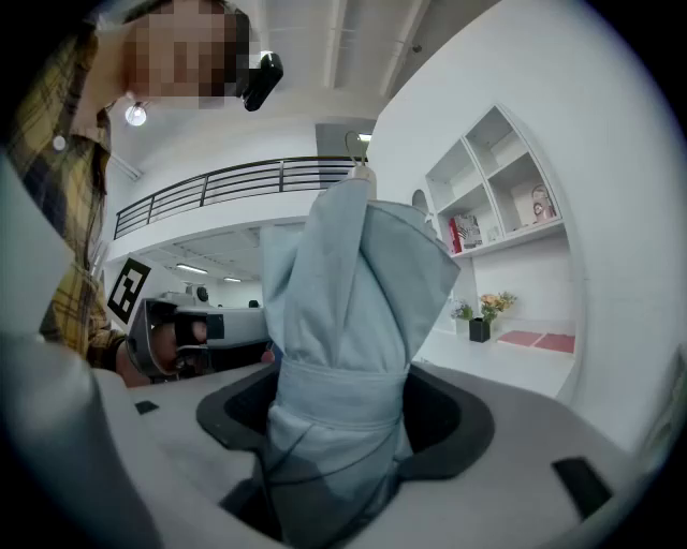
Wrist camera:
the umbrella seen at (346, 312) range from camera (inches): 2.9
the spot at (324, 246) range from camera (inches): 3.1
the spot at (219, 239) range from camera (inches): 99.7
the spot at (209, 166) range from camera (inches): 87.4
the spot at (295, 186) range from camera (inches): 97.5
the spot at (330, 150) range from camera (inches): 139.8
